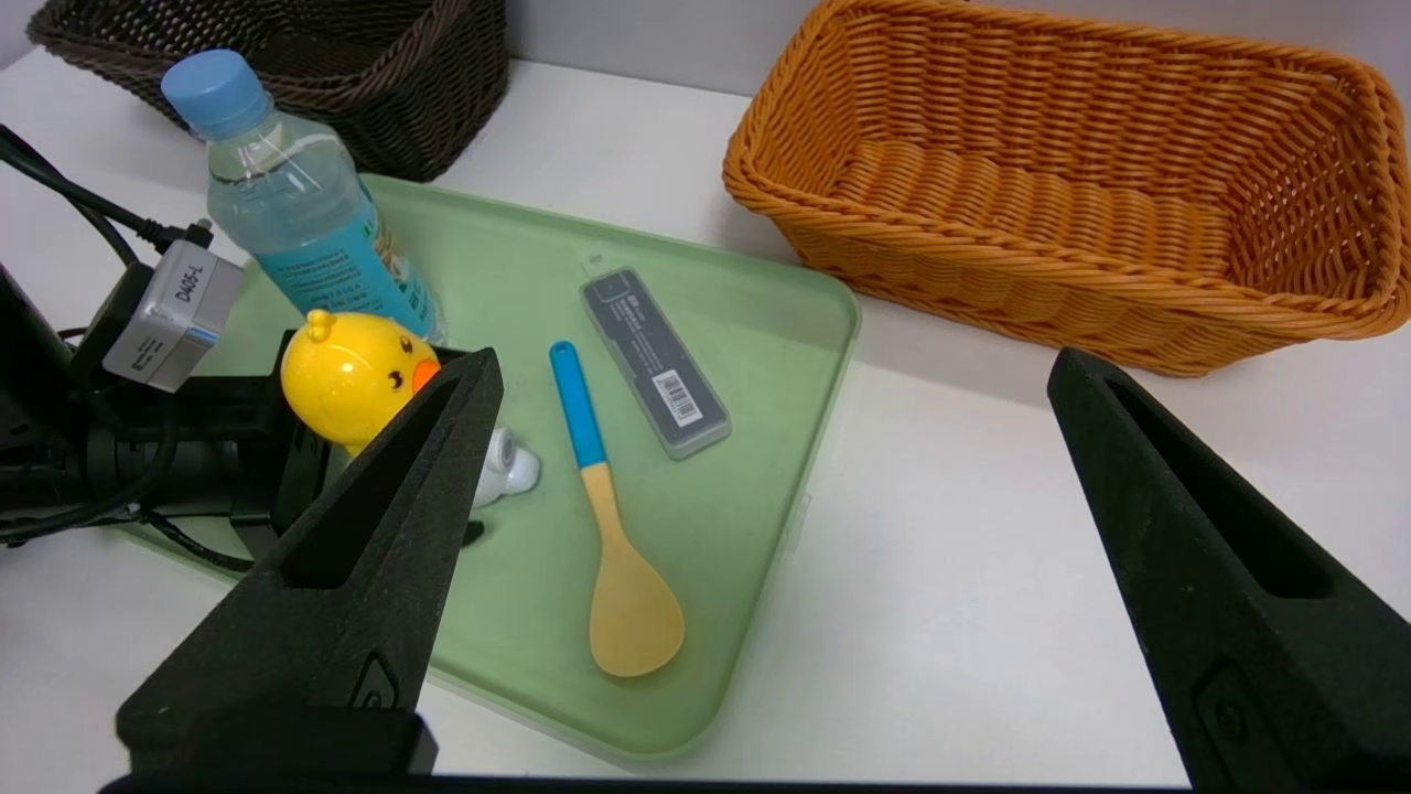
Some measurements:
Would shoving the bottle at <291, 207> rightward bring it closer to the middle of the picture?

yes

If I push the orange-tan basket at <1109, 189> from its left side, will it move away from the centre or toward the centre of the photo?

away from the centre

Should a person facing the camera turn right to look at the light-blue cap at <213, 89>?

yes

